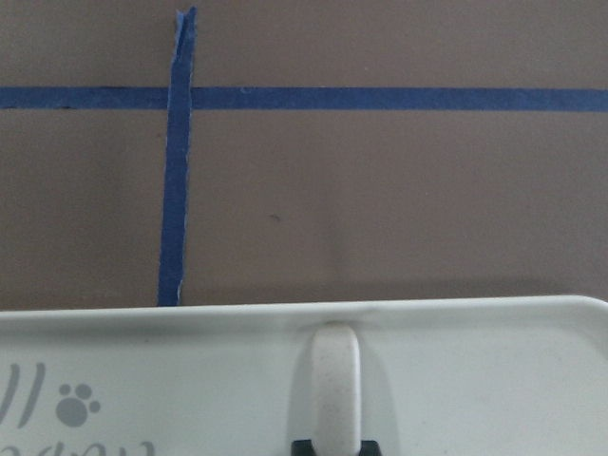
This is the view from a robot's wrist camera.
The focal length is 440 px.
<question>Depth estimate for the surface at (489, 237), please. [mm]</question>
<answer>177 millimeters</answer>
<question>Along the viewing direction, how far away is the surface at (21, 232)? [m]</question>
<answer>0.177 meters</answer>
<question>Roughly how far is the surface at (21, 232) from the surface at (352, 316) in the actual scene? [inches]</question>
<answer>5.4 inches</answer>
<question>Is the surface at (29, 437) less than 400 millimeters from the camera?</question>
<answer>yes</answer>
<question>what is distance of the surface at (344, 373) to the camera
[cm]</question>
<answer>15.7 centimeters</answer>
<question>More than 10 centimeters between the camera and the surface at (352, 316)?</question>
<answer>yes</answer>
